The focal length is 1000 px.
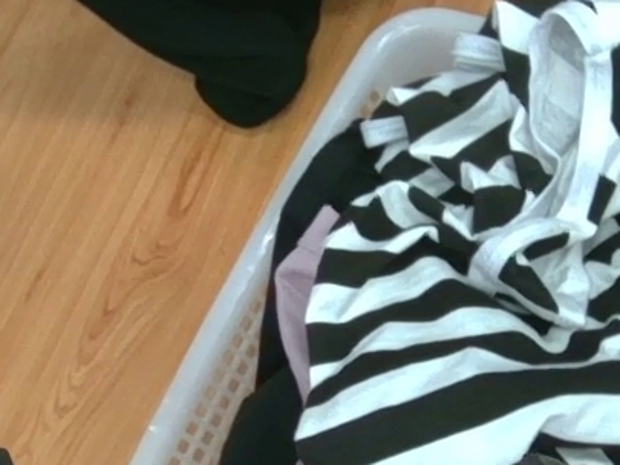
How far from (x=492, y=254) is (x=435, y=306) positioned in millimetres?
36

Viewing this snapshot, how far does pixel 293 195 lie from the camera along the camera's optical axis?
516 millimetres

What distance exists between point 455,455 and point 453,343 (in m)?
0.053

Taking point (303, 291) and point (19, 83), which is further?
point (19, 83)

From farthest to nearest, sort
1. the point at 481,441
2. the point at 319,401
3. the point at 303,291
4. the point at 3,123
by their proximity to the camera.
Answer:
1. the point at 3,123
2. the point at 303,291
3. the point at 319,401
4. the point at 481,441

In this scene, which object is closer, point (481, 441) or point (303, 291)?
point (481, 441)

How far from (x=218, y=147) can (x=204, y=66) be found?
0.058m

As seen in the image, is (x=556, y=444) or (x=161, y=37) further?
(x=161, y=37)

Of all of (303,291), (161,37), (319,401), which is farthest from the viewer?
(161,37)

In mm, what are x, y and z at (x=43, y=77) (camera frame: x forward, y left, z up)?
(788, 209, 120)

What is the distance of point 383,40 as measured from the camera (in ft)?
1.848

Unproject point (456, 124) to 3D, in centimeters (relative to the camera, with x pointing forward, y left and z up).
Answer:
(50.4, -7.2, 5.2)

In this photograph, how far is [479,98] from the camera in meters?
0.506

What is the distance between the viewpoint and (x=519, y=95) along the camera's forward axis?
49.5 cm

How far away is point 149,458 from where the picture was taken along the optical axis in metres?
0.495

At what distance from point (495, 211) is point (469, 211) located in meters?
0.012

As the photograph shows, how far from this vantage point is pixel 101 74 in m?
0.770

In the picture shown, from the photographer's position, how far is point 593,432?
368 mm

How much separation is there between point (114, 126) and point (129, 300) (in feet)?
0.479

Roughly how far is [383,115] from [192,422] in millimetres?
186

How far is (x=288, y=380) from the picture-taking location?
0.487 m

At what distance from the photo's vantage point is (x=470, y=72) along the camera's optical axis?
52.5 centimetres

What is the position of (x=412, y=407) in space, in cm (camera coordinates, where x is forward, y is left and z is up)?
(38.2, -3.9, -6.8)
